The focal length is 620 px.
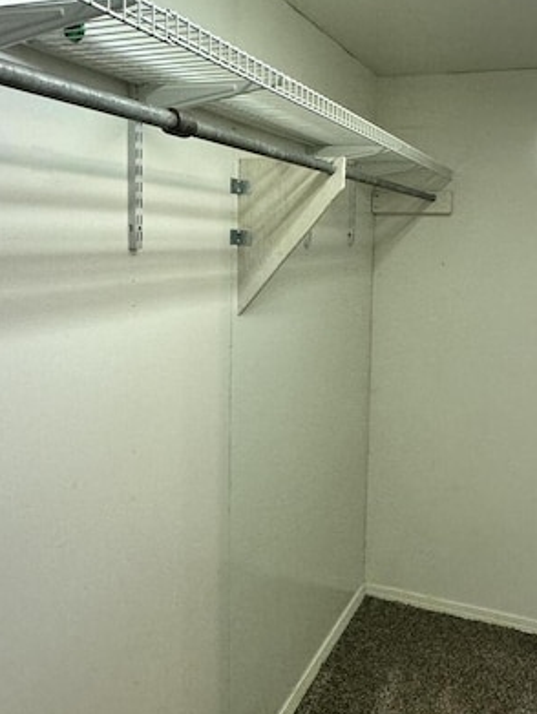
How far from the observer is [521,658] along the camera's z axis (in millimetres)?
2594

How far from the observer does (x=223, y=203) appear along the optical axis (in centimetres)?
166

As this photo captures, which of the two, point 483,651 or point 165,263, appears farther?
point 483,651

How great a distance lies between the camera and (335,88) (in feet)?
7.27

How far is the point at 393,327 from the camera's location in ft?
9.21

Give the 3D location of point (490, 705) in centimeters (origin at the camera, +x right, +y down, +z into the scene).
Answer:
(84, 128, 236)

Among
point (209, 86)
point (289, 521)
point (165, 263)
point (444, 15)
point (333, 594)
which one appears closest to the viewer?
point (209, 86)

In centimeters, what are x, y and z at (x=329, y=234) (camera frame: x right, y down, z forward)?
(24, -47, 230)

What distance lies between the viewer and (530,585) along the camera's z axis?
2717mm

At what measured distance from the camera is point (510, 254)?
2.52 m

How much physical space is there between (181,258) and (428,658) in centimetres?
203

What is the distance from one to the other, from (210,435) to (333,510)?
1.09 m

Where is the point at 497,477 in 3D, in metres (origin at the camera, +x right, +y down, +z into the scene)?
(1.04, 0.53, 2.71)

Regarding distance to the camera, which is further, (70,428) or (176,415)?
(176,415)

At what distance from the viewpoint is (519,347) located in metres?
2.58

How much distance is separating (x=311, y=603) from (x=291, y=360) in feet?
3.31

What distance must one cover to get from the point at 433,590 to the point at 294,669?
857 millimetres

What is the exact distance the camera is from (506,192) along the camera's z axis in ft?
8.14

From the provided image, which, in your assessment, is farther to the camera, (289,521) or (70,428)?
(289,521)

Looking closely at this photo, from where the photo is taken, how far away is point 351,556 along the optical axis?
2.89 m

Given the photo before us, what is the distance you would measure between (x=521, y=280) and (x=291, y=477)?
1.28 m

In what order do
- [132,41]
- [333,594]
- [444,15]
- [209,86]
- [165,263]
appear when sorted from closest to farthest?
[132,41]
[209,86]
[165,263]
[444,15]
[333,594]

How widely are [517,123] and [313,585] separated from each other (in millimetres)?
2057
